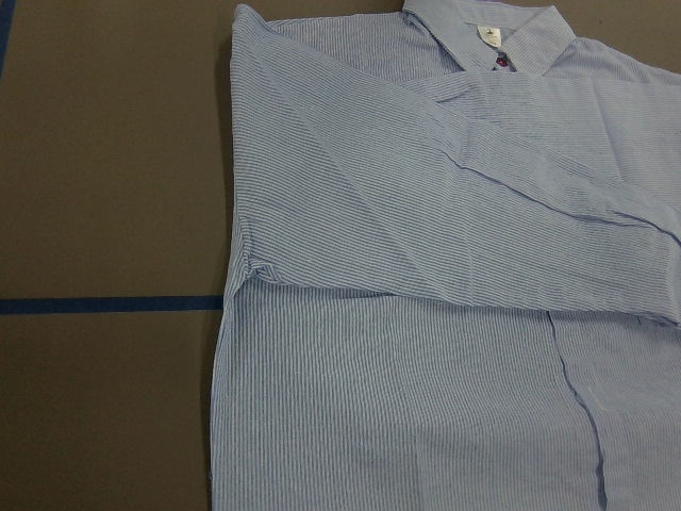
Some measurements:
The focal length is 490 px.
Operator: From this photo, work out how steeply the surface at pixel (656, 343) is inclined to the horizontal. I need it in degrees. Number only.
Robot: 2
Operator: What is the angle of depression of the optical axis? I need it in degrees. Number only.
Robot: 64
